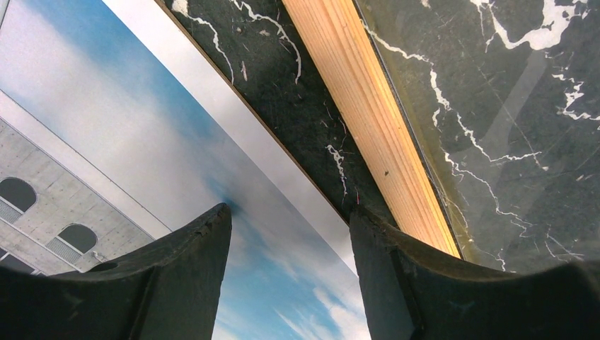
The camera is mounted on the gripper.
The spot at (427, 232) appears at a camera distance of 14.9 centimeters.
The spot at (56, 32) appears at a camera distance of 11.4 centimeters.
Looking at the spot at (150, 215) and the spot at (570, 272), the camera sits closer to the spot at (570, 272).
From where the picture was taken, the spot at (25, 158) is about 14.0 centimeters away.
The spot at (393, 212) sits 14.4 centimeters from the camera.
